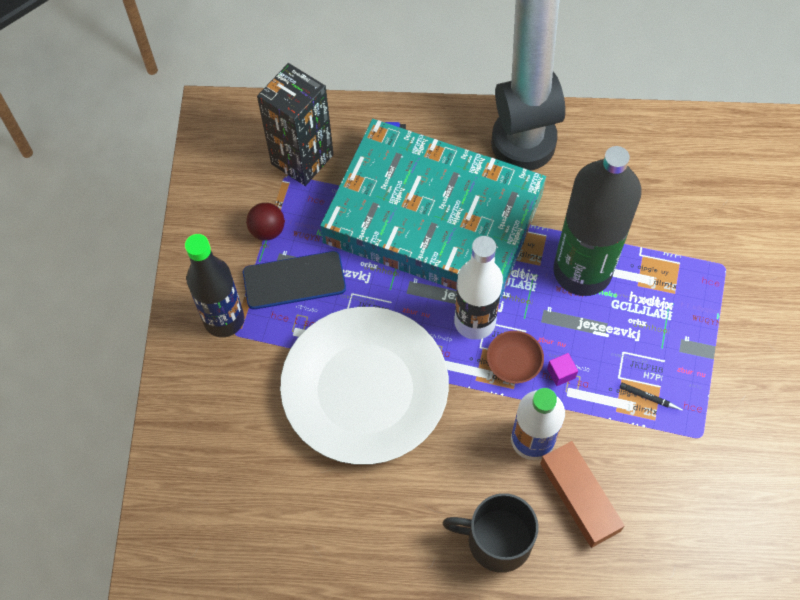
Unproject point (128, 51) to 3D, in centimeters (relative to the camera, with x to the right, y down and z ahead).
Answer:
(-70.4, -64.5, 298.1)

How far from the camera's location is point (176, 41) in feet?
9.819

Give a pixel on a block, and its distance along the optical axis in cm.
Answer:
(582, 494), 151.9 cm

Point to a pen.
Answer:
[648,396]

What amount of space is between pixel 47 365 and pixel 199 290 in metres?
1.222

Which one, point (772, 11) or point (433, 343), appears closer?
point (433, 343)

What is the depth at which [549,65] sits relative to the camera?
5.229 ft

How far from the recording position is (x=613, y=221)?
1.475 metres

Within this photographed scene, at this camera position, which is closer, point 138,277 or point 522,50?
point 522,50

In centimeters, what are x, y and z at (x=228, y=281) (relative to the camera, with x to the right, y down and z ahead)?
(-22.9, -2.5, 153.8)

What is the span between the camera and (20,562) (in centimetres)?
242.3

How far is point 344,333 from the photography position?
1645 mm

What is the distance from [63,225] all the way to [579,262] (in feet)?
5.201

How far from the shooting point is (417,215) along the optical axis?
1674 millimetres

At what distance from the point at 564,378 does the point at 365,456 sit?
0.297m

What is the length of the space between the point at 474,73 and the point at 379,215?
1364 millimetres

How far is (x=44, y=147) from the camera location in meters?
2.859

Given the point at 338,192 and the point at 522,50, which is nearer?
the point at 522,50

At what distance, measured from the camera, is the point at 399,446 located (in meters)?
1.564
